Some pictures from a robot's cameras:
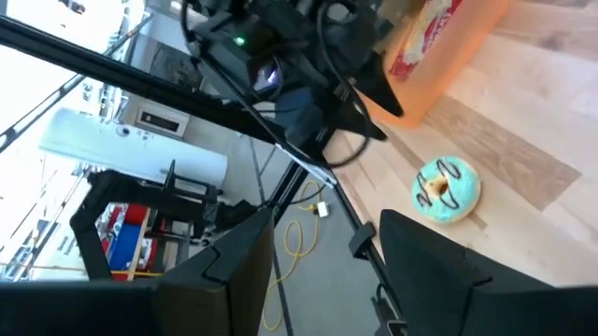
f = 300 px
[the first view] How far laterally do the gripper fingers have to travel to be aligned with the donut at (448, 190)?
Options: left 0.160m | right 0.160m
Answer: right 0.160m
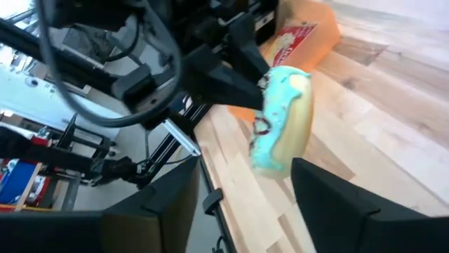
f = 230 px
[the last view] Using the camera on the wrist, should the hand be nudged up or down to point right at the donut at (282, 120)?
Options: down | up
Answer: up
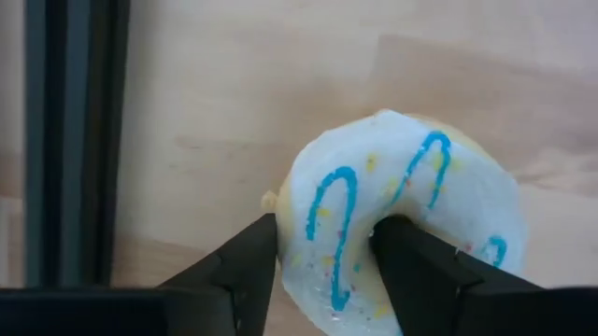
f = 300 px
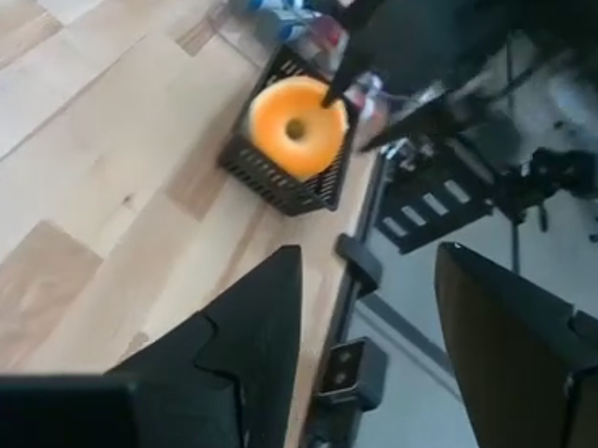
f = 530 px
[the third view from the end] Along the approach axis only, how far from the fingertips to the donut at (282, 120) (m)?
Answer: 0.029m
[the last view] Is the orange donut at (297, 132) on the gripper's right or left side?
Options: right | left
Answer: left
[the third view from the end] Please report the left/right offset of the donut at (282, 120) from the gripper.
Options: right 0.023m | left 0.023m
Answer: right 0.023m
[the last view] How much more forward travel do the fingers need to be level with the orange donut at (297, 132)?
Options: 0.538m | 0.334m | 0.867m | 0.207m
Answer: 0.334m
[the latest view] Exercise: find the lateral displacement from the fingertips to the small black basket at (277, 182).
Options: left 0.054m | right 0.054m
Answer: left 0.054m
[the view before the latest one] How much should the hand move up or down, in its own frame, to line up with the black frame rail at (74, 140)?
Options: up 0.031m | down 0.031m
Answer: up 0.031m
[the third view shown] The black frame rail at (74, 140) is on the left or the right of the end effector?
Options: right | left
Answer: left
